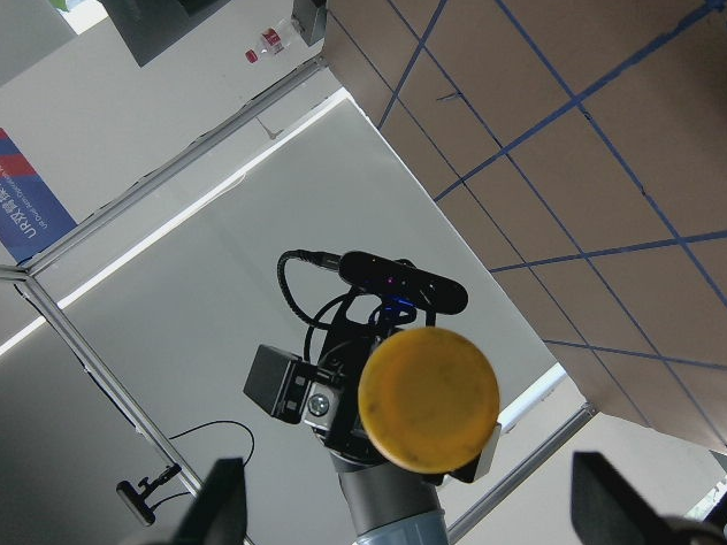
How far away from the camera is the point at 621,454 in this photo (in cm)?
233.0

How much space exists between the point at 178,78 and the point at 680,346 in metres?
2.12

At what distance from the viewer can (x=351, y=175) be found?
2178 mm

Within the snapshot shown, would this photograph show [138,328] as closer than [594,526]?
No

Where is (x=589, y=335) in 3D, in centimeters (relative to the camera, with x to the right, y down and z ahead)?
(49.6, 13.8, 117.2)

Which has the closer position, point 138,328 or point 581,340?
point 581,340

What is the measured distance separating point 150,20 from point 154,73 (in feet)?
3.62

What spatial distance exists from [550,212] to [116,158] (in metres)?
1.92

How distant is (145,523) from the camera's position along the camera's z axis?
49.18 inches

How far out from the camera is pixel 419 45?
37.60 inches

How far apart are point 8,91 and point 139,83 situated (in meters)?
0.52

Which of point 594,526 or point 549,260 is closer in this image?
point 594,526

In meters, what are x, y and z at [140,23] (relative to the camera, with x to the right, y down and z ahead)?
(-0.516, -0.578, 1.241)

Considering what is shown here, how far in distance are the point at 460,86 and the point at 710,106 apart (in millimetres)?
453

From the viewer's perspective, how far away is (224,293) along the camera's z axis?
212.3 cm

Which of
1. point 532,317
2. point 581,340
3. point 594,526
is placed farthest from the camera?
point 532,317

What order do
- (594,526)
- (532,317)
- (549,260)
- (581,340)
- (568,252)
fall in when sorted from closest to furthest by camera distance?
1. (594,526)
2. (568,252)
3. (549,260)
4. (581,340)
5. (532,317)

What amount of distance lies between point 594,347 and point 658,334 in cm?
27.3

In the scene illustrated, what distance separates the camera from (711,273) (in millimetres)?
718

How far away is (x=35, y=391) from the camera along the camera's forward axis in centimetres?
201.1

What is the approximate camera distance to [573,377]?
143.2 cm

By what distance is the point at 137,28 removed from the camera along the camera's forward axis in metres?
1.24

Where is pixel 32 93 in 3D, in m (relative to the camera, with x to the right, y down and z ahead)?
(-1.355, -0.734, 2.188)
